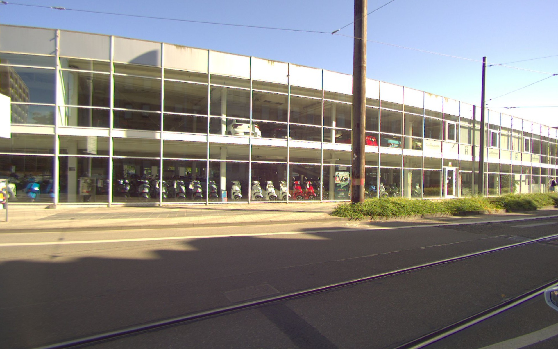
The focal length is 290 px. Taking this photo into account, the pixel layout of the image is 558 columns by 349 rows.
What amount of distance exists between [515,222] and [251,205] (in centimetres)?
977

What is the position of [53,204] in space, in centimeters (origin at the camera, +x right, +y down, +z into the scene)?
(-934, 108, 1173)

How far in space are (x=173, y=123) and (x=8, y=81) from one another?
37.0ft

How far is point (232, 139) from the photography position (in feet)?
45.5

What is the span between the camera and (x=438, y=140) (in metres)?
20.4

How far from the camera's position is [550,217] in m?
11.5

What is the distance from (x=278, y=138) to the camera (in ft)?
48.4

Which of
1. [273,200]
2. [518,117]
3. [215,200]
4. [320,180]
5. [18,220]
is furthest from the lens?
[518,117]

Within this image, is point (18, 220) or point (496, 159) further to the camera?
point (496, 159)

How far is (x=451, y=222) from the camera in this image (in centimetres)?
940

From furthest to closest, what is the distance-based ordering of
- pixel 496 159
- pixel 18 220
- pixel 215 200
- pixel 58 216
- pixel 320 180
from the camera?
pixel 496 159 → pixel 320 180 → pixel 215 200 → pixel 58 216 → pixel 18 220

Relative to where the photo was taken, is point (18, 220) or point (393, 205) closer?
point (18, 220)

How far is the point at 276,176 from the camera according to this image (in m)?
22.7

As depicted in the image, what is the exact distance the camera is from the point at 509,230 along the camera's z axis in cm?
830

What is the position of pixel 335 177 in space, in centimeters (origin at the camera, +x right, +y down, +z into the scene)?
(327, 5, 1723)

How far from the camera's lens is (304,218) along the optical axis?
33.0 ft

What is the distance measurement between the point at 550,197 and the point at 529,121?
13979 millimetres

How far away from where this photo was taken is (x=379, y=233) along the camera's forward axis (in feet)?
24.9

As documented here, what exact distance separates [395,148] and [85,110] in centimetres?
2113

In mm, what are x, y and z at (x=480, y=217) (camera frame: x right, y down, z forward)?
(7619, 1511, 10915)

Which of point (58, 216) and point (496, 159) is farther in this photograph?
point (496, 159)

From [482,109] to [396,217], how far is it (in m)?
19.1

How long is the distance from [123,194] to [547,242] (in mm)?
14701
